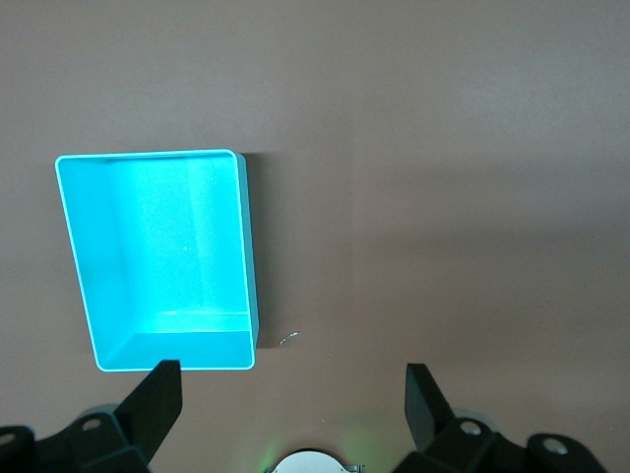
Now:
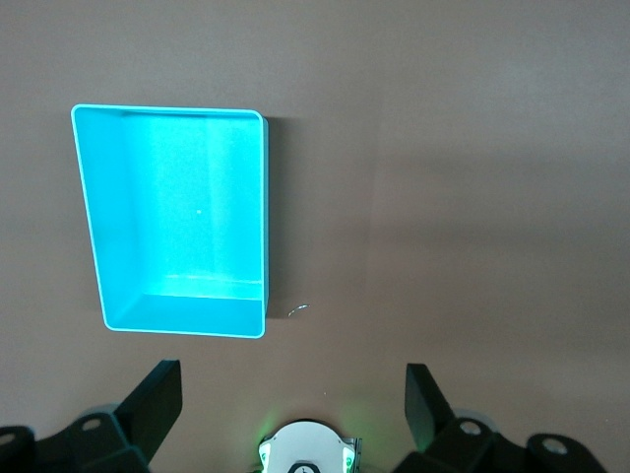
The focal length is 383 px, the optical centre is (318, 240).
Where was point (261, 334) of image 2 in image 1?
[252, 365]
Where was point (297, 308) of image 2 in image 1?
[289, 336]
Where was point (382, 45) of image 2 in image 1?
[347, 79]
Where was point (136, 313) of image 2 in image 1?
[128, 353]
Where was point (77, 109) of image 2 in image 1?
[60, 161]
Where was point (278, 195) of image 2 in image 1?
[260, 227]
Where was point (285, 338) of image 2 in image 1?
[279, 367]
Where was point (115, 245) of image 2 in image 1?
[104, 287]
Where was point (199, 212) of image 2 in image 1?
[185, 249]
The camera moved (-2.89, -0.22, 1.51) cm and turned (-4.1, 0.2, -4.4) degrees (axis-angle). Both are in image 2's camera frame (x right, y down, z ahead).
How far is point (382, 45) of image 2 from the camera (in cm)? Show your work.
In image 1: (347, 79)
Lens distortion: small
With the camera's turn undone = (347, 79) rotated by (4.1, -0.2, 4.4) degrees = (360, 49)
Parallax in x = 360 - 382 = -22 px
Pixels from centre = 360 - 318 = 42 px
Depth = (focal length * move right - pixels from centre * move ahead) / parallax = (383 * (-2.89) - 42 * 1.51) / (-22) = (-1106.87 - 63.42) / (-22) = -1170.29 / (-22) = 53.2 cm
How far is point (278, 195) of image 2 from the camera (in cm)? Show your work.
In image 1: (260, 227)
Lens distortion: small
With the camera's turn undone = (260, 227) rotated by (4.1, -0.2, 4.4) degrees = (261, 195)
Parallax in x = 261 - 278 = -17 px
Pixels from centre = 261 - 318 = -57 px
Depth = (focal length * move right - pixels from centre * move ahead) / parallax = (383 * (-2.89) - (-57) * 1.51) / (-17) = (-1106.87 - (-86.07)) / (-17) = -1020.8 / (-17) = 60.0 cm
